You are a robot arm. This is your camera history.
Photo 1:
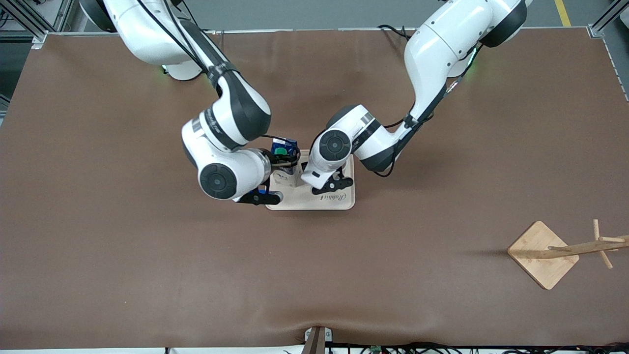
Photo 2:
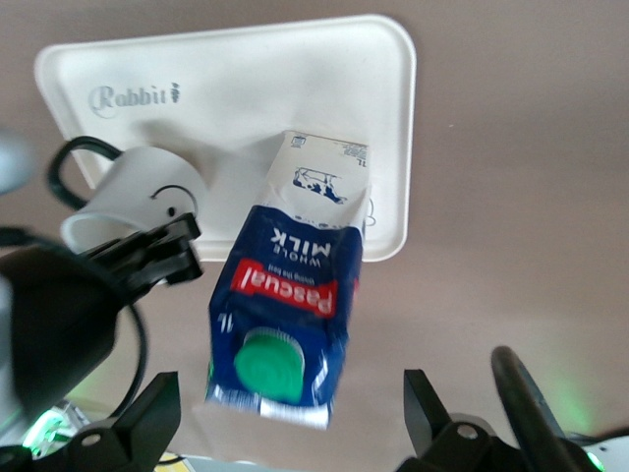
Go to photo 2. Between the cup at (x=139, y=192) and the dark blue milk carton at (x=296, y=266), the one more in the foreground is the dark blue milk carton.
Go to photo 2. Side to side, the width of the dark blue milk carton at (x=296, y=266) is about 0.074 m.
